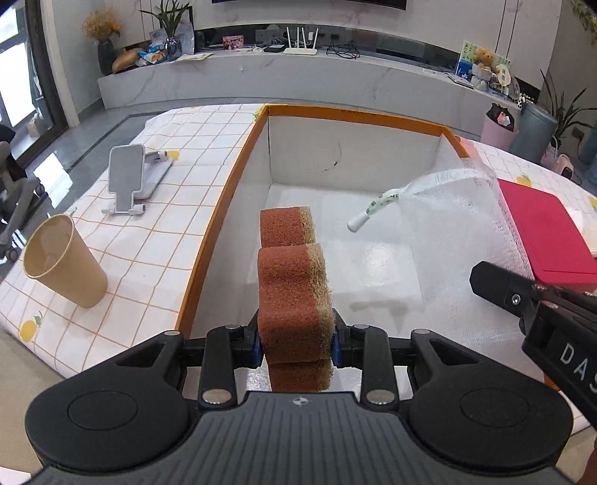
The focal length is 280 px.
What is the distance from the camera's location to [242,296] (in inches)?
10.02

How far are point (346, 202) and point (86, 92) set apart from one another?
2.489 m

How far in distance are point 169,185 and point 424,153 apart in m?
0.350

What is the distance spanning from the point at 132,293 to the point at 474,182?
0.322 meters

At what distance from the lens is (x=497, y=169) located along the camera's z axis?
1.472 feet

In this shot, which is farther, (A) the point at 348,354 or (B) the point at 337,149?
(B) the point at 337,149

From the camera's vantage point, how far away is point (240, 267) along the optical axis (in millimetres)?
241

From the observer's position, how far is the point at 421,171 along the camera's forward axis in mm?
327

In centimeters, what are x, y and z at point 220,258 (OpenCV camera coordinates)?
(-5.5, 0.6, 18.8)

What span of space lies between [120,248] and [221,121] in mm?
330

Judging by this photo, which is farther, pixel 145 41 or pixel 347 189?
pixel 145 41

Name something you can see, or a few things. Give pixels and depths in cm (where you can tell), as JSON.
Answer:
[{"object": "rust-brown scouring sponge", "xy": [292, 287]}, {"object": "orange-rimmed box", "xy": [208, 246], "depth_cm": 16.7}, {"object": "grey phone stand", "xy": [126, 179], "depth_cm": 32.5}, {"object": "checked worktop", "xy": [175, 186], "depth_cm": 36.6}, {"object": "tan paper cup", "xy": [63, 261], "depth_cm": 17.9}]

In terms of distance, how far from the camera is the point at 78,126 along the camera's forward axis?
152.8 centimetres

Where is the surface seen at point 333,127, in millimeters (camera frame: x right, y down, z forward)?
(39, -141, 302)

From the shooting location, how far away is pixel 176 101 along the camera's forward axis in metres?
1.594

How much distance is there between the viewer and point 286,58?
1.342 meters

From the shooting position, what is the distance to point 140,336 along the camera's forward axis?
230 mm

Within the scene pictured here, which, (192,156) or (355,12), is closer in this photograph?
(192,156)
